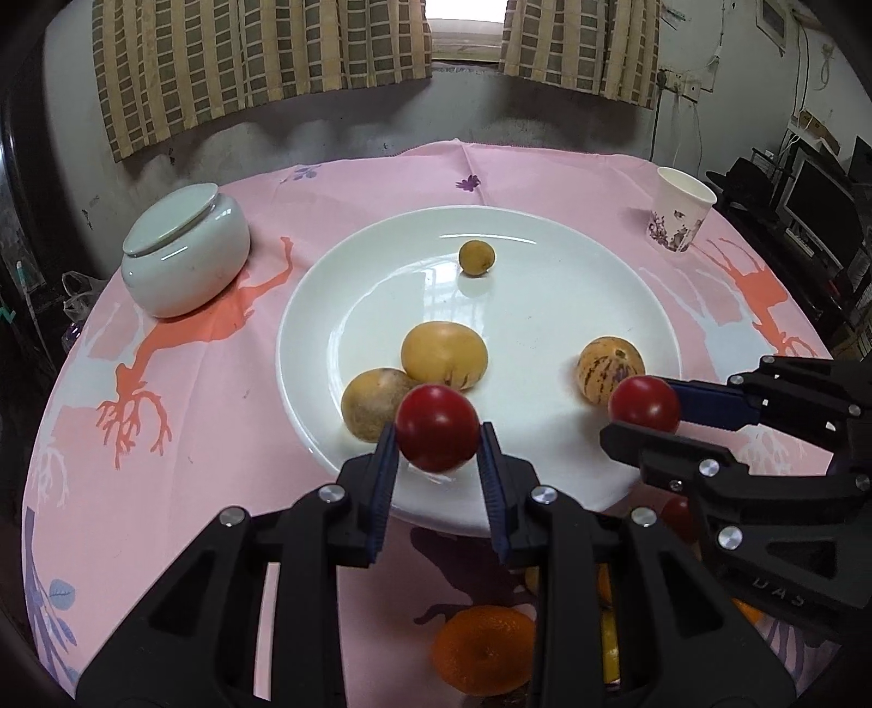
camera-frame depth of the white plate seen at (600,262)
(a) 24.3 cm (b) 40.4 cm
(a)
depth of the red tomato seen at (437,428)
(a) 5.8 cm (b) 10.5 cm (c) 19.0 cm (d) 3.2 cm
(b)
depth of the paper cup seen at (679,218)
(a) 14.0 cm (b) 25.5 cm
(b)
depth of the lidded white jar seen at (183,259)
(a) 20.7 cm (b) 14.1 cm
(a)
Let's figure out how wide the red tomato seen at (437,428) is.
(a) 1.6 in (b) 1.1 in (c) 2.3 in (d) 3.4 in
(b)
